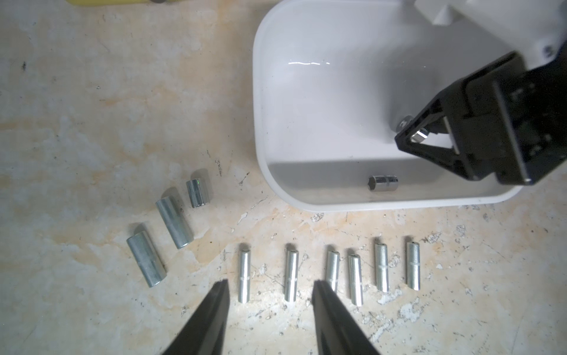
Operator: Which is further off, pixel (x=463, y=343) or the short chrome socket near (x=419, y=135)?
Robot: pixel (x=463, y=343)
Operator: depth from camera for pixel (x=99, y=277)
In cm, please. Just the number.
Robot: 19.3
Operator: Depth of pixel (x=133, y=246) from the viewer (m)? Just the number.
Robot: 0.185
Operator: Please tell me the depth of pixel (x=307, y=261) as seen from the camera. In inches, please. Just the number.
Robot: 8.4
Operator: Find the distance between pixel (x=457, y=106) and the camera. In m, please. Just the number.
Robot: 0.126
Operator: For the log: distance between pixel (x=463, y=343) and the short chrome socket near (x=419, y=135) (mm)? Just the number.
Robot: 235
